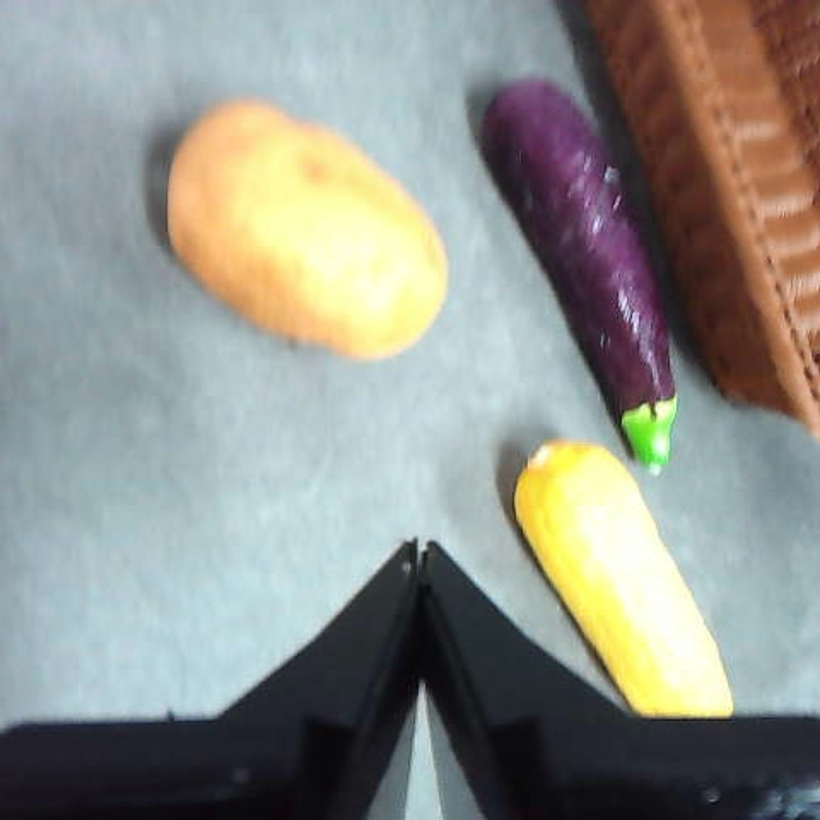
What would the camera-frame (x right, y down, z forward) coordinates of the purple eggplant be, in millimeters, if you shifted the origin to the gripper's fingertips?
(54, -120, 174)

